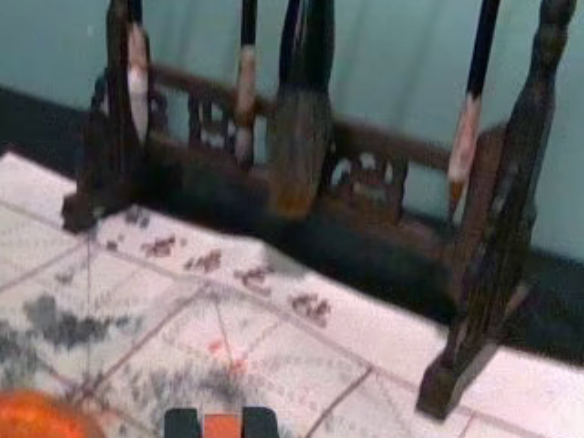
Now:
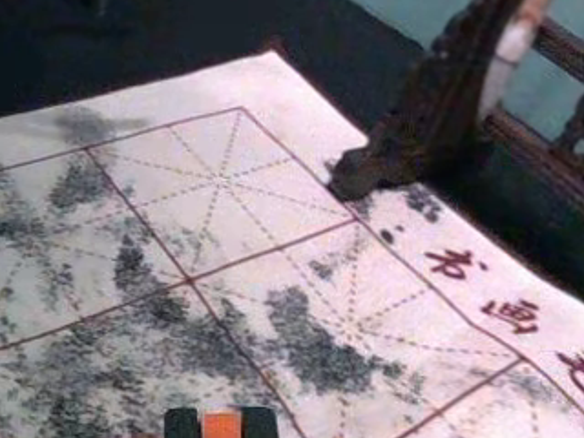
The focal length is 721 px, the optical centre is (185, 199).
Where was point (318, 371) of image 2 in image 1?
[67, 337]
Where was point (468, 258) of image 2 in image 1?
[172, 240]
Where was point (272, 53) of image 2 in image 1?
[8, 156]
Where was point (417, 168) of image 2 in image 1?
[122, 193]
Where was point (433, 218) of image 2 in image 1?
[145, 224]
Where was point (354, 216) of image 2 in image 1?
[86, 238]
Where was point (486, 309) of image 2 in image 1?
[187, 266]
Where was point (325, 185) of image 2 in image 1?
[62, 227]
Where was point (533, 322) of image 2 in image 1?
[218, 262]
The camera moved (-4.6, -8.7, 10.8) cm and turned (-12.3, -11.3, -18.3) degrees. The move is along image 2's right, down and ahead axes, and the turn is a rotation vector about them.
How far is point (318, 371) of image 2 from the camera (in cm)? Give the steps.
Same point in image 1: (67, 337)
Lens distortion: small
With the camera's turn undone = (67, 337) rotated by (12.3, 11.3, 18.3) degrees = (197, 161)
Shift in y = 161 - 371 = -210 px
Pixels from centre = 161 - 199 = -38 px
Depth = (focal length * move down - pixels from centre * move ahead) / shift = (721 * (-8.7) - (-38) * 10.8) / (-210) = (-6272.7 - (-410.4)) / (-210) = -5862.3 / (-210) = 27.9 cm
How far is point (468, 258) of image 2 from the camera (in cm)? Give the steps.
Same point in image 1: (172, 240)
Lens distortion: small
With the camera's turn undone = (172, 240) rotated by (12.3, 11.3, 18.3) degrees = (327, 103)
Shift in y = 103 - 258 = -155 px
Pixels from centre = 103 - 199 = -96 px
Depth = (focal length * move down - pixels from centre * move ahead) / shift = (721 * (-8.7) - (-96) * 10.8) / (-155) = (-6272.7 - (-1036.8)) / (-155) = -5235.9 / (-155) = 33.8 cm
